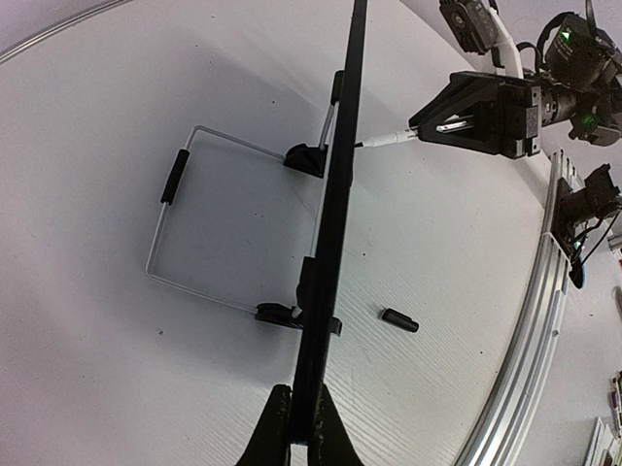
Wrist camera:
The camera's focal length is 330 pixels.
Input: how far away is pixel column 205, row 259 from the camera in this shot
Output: In this image, the depth of pixel column 205, row 259 is roughly 27.3 centimetres.
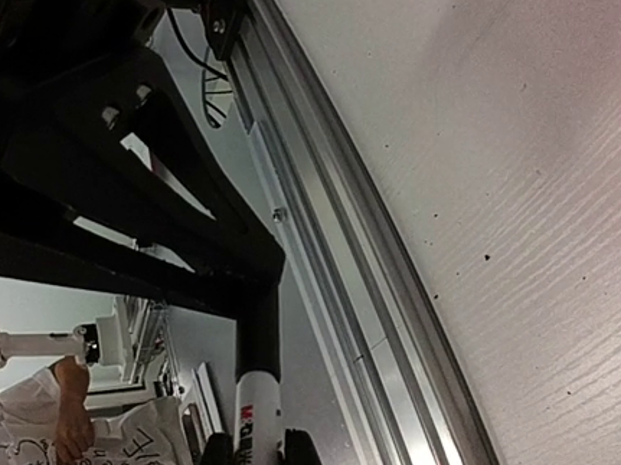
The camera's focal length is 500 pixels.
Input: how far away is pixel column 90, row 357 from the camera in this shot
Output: In this image, the depth of pixel column 90, row 357 is roughly 96.3 centimetres.
